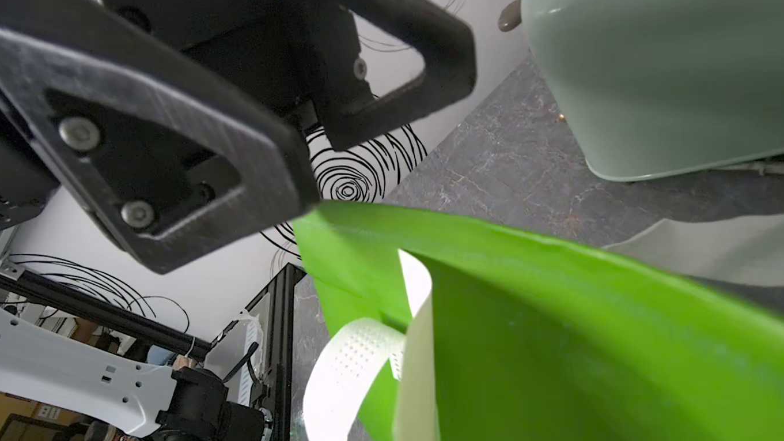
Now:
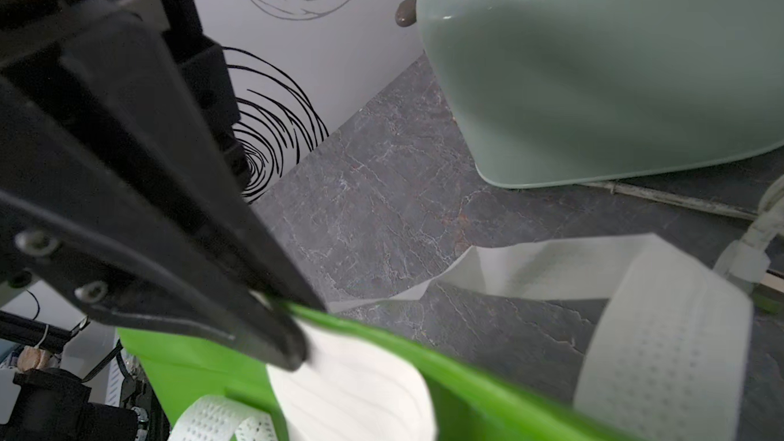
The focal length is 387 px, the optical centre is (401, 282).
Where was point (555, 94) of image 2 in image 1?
[683, 69]
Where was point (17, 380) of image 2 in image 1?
[174, 375]
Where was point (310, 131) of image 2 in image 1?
[410, 153]
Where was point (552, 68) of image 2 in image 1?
[679, 41]
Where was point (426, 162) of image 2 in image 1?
[529, 166]
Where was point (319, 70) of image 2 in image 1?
hidden
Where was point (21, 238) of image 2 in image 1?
moved
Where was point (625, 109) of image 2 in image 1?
[777, 71]
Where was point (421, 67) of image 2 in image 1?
[520, 75]
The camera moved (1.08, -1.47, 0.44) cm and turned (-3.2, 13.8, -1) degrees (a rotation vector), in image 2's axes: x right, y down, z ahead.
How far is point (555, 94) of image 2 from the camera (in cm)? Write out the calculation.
Match in image 1: (683, 69)
Lens distortion: small, but non-square pixels can throw off triangulation
Depth by eye: about 24.5 cm
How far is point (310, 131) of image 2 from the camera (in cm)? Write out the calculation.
Match in image 1: (410, 153)
Lens distortion: small, but non-square pixels can throw off triangulation
Depth by eye: about 61.2 cm
